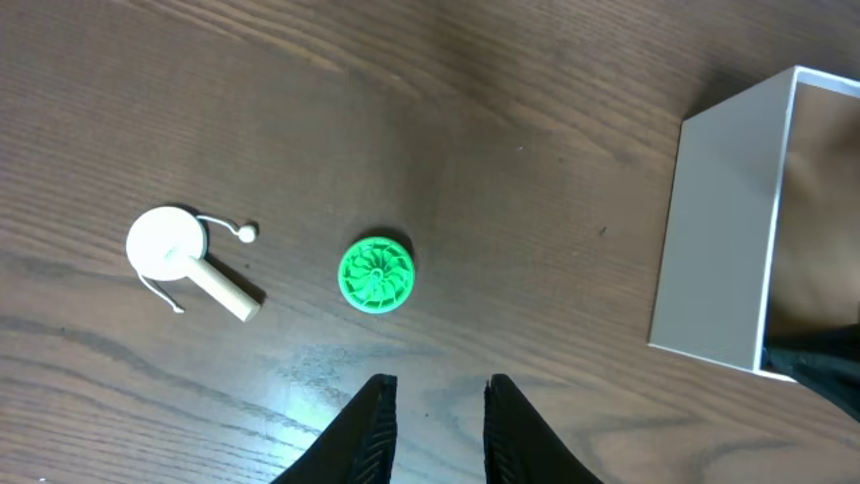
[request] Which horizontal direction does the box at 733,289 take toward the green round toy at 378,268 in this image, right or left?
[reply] left
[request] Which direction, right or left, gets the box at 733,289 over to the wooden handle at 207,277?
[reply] left
